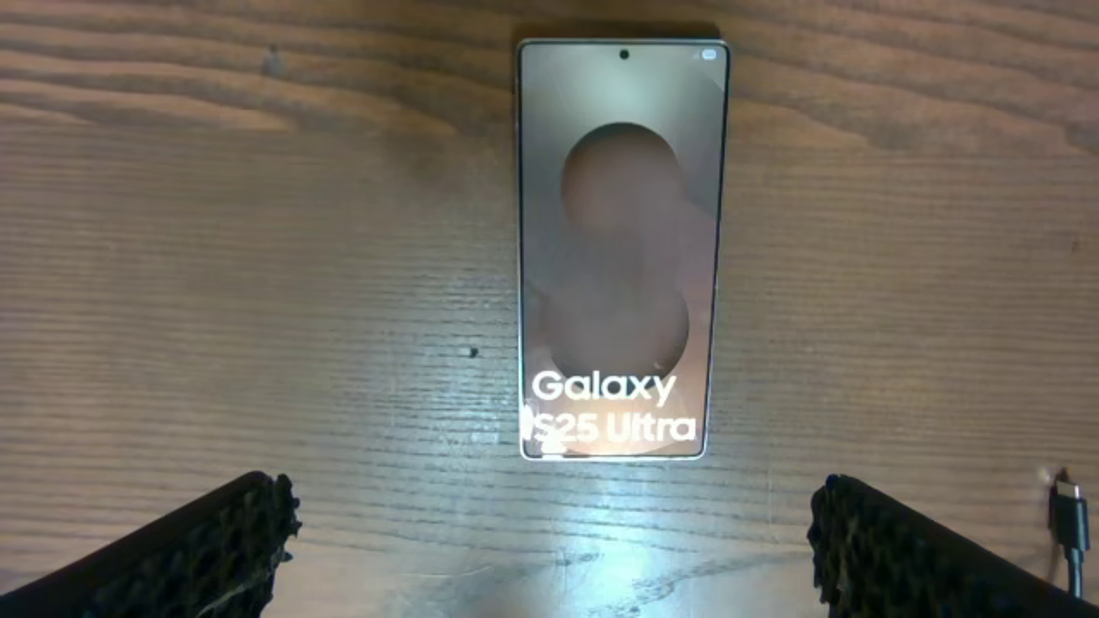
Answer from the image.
The phone is roughly 75 millimeters across.
The depth of the phone is 200 millimeters.
The true length of the phone, not its pixel size, is 160 millimeters.
